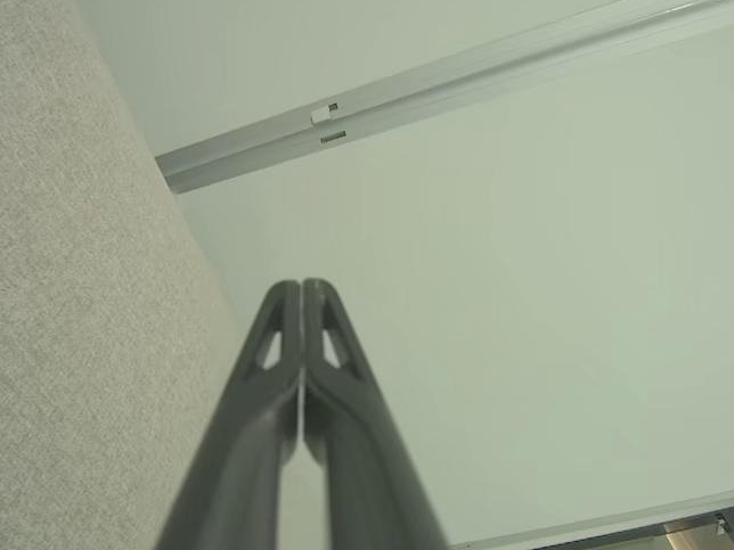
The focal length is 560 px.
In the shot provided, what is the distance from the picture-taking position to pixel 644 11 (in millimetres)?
703

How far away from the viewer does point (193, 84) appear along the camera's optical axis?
67.2 cm

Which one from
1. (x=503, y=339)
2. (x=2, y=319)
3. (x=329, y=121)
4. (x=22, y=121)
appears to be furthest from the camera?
(x=503, y=339)

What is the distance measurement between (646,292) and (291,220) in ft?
1.861

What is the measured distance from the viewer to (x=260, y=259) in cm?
83.2

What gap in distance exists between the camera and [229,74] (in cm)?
67.2

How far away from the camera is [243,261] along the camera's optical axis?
0.831 m

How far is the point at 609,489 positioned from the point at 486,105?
85.2 centimetres

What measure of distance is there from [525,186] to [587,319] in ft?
0.895

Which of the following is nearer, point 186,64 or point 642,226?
point 186,64

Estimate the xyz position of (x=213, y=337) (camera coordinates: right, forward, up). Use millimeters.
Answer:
(-117, 415, -47)

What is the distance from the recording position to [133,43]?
638mm

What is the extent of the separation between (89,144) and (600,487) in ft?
3.898

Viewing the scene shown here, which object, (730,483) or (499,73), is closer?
(499,73)

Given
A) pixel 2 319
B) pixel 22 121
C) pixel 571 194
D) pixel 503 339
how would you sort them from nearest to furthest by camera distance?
1. pixel 2 319
2. pixel 22 121
3. pixel 571 194
4. pixel 503 339

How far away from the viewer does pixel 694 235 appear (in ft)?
2.907

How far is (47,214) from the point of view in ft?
0.788

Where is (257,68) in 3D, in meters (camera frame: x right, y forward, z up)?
(-0.135, 0.673, 0.259)

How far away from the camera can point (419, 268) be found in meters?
0.864

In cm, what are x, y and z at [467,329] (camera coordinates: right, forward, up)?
(16.1, 93.5, -8.6)

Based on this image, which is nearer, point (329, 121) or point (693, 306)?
point (329, 121)

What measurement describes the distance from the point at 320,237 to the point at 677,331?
61.2cm

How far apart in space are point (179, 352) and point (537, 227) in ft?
2.086
